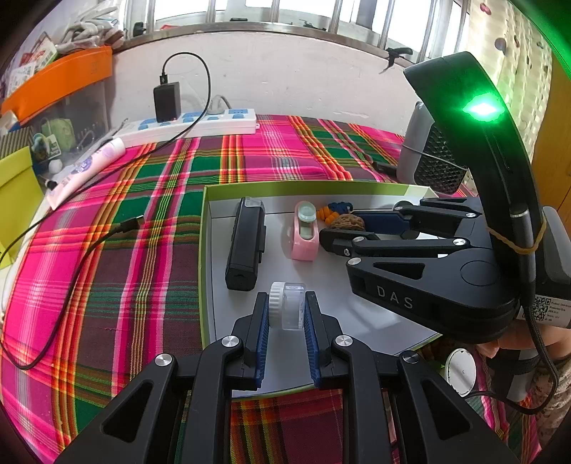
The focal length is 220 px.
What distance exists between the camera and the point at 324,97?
44.5 cm

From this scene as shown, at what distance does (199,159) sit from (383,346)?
0.910ft

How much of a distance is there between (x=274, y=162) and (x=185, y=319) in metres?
0.206

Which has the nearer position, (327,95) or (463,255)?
(463,255)

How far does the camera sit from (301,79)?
0.403 meters

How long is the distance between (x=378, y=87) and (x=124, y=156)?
1.920ft

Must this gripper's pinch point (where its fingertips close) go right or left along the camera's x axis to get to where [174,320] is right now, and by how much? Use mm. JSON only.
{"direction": "left", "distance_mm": 71}

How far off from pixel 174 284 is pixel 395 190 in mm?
219

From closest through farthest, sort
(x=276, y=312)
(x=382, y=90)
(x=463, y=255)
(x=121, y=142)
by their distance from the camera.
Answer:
(x=463, y=255) → (x=276, y=312) → (x=121, y=142) → (x=382, y=90)

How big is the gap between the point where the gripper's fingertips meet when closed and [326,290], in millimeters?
35

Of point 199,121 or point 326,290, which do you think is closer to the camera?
point 326,290

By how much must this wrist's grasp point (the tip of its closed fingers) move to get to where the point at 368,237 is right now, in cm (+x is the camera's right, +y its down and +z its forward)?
(5.2, -3.8, 0.1)

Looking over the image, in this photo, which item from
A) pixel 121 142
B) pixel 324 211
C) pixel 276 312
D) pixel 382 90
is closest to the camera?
pixel 276 312

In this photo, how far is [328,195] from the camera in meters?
0.191

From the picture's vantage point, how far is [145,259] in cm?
14.9

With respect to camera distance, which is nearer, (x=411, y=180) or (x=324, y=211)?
(x=324, y=211)

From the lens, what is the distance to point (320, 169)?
26.1 cm

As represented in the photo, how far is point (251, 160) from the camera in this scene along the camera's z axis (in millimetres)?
257

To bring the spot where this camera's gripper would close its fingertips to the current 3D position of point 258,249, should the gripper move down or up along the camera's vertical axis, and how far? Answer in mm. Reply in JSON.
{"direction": "up", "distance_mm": 30}

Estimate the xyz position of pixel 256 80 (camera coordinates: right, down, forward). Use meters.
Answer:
(-0.064, -0.362, 0.390)

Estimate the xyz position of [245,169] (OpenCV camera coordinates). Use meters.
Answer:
(-0.046, -0.086, 0.243)

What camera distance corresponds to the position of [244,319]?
0.093m

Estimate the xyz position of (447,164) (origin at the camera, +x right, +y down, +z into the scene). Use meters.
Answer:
(0.217, -0.105, 0.221)

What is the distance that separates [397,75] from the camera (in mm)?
399

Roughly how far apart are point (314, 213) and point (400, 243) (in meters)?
0.079

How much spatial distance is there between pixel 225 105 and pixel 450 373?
0.496 meters

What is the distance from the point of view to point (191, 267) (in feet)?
0.490
